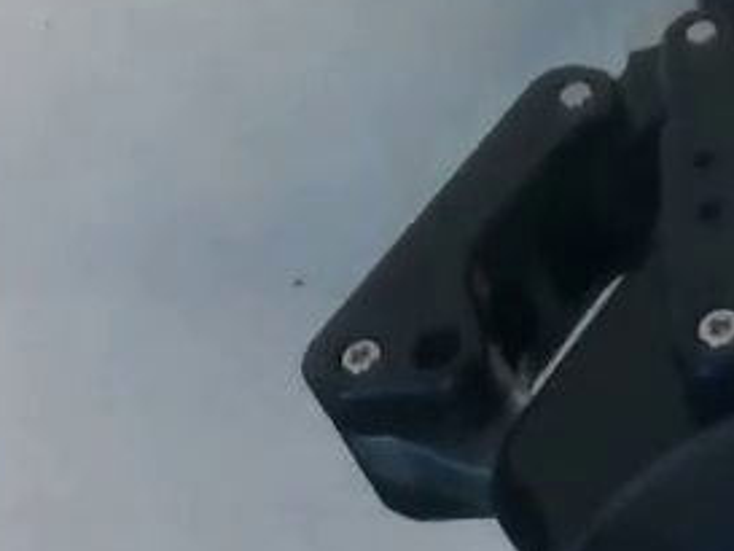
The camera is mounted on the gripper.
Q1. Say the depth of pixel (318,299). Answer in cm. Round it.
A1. 42 centimetres

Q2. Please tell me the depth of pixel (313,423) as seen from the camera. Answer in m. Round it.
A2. 0.46 metres

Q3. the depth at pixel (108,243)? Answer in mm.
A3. 422 millimetres

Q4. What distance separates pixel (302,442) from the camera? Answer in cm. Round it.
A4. 47 centimetres

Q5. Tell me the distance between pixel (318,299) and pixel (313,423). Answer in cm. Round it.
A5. 6 centimetres

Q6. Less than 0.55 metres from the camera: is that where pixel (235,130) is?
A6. Yes

